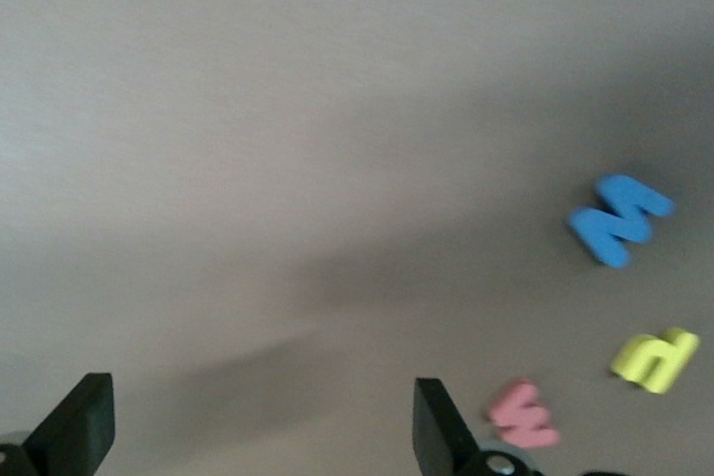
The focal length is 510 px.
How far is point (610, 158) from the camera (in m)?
0.232
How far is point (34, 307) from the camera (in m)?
0.232
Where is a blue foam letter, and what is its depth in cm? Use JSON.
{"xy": [625, 195], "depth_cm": 22.9}
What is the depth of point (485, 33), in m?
0.220
